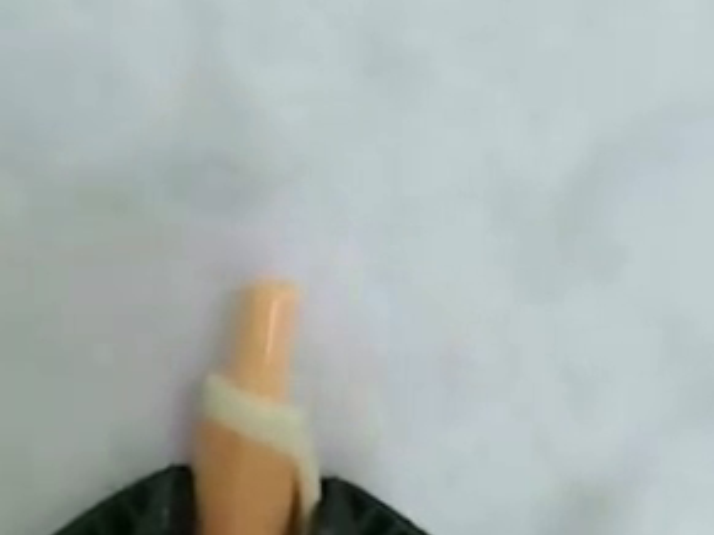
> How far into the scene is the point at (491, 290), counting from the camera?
~5.0 inches
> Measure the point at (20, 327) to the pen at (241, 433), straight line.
~1.1 inches
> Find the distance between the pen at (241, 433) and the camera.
~4.9 inches
